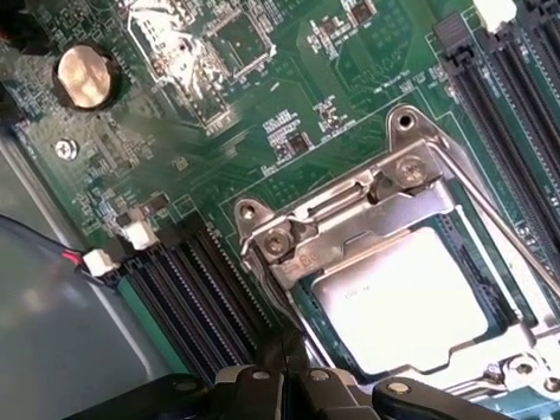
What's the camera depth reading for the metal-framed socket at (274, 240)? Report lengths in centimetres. 15.2 centimeters.
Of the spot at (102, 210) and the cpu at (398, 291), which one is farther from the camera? The spot at (102, 210).
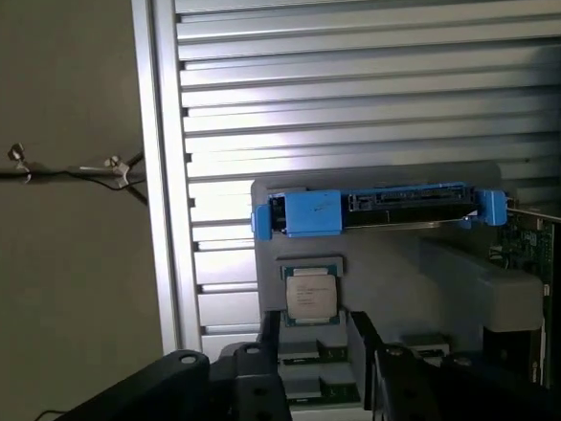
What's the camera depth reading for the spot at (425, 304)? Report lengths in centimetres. 32.4 centimeters.
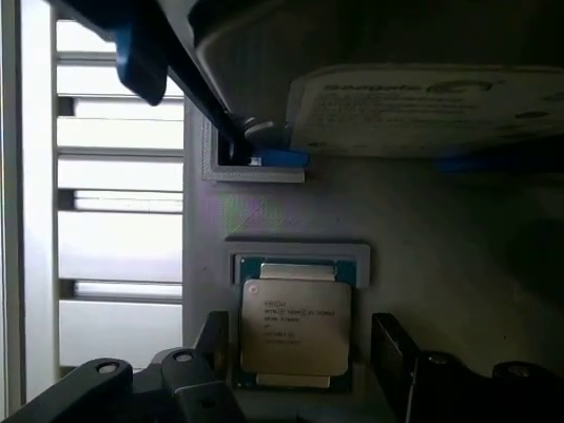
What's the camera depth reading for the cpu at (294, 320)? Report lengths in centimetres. 15.6 centimeters.
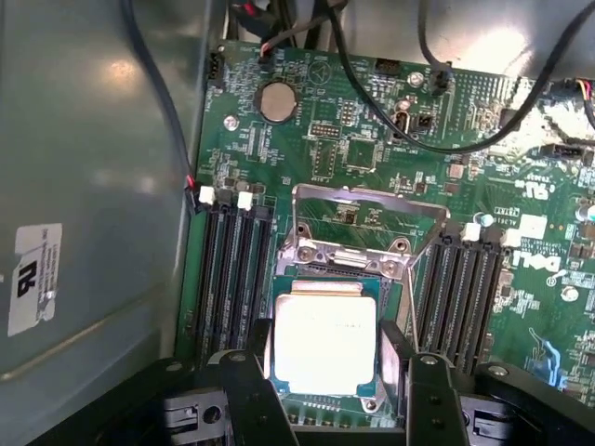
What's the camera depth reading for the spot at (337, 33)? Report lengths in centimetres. 16.2 centimeters.
